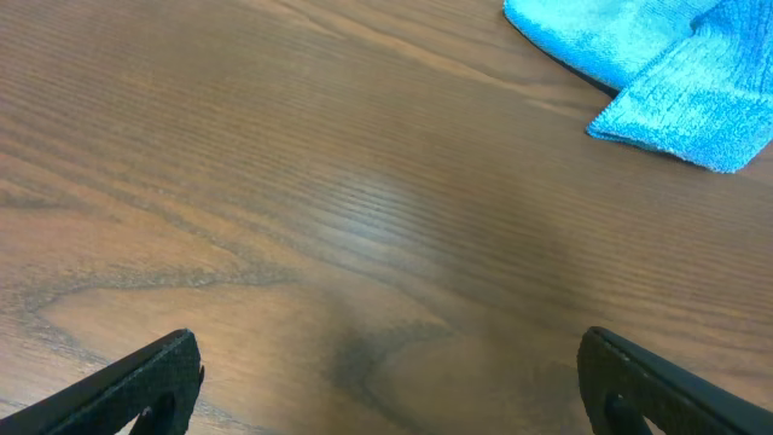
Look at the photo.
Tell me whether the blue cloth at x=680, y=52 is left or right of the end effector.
Relative to the gripper, the blue cloth at x=680, y=52 is on the right.
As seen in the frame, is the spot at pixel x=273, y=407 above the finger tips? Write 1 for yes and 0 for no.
0.
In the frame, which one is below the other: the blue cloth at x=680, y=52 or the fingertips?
In the frame, the fingertips are below the blue cloth at x=680, y=52.
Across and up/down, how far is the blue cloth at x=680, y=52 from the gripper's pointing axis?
To center the blue cloth at x=680, y=52 on the tool axis, the gripper moves 8.5 in right and 2.4 in up.
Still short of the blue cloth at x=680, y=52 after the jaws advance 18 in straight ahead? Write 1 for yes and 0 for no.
0
